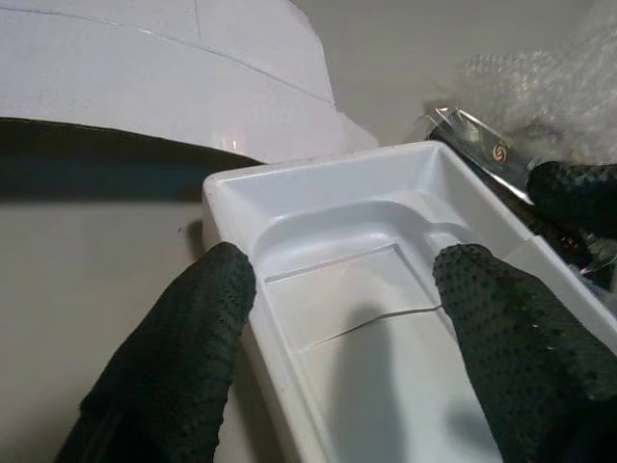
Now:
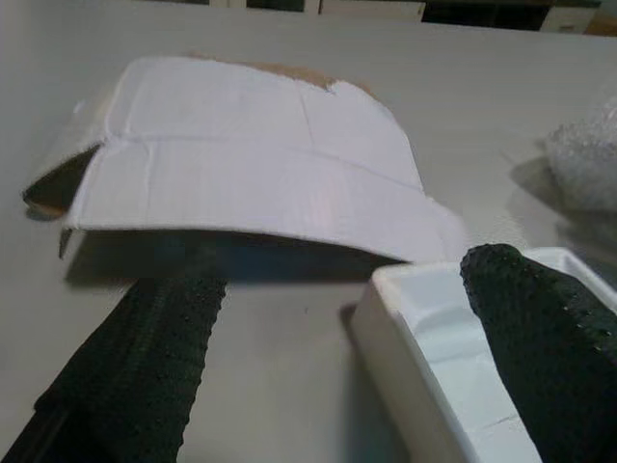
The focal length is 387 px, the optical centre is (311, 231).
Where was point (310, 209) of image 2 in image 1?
[188, 111]
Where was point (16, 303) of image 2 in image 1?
out of view
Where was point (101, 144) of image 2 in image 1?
out of view
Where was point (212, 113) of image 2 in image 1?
out of view
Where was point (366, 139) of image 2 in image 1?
[272, 41]
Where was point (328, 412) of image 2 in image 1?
hidden
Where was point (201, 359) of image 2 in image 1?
on the gripper
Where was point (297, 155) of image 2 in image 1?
[179, 49]
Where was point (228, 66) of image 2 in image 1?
out of view
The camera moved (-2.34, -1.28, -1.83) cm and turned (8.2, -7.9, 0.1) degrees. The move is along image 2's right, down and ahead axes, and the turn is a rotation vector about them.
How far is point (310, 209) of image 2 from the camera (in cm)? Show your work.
In image 1: (188, 111)
Lens distortion: small
Without the rotation = (188, 111) rotated by (-8.2, 7.9, -0.1) degrees = (248, 173)
Parallax in x = 248 - 310 = -62 px
Pixels from centre = 248 - 311 = -63 px
Depth = (focal length · move right - pixels from centre · move ahead) / parallax = (387 · (-2.34) - (-63) · (-1.83)) / (-62) = (-905.58 - 115.29) / (-62) = -1020.87 / (-62) = 16.5 cm
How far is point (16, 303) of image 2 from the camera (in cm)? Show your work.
In image 1: out of view, so can't triangulate
Estimated depth ≈ 14.1 cm
